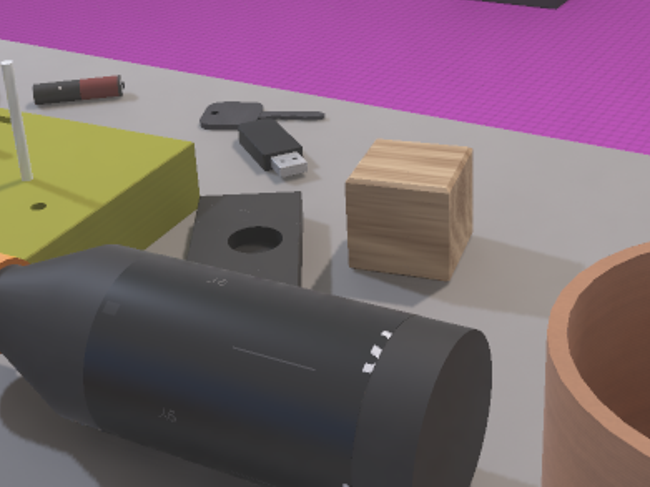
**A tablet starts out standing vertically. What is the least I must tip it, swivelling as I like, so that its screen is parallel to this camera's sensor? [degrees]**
29 deg

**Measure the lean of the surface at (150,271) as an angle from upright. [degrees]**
90 deg

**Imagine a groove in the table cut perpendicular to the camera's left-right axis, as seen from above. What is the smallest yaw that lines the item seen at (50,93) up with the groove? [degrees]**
83 deg

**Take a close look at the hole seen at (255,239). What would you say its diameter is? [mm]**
20 millimeters

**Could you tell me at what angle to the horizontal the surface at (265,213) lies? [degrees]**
0 deg

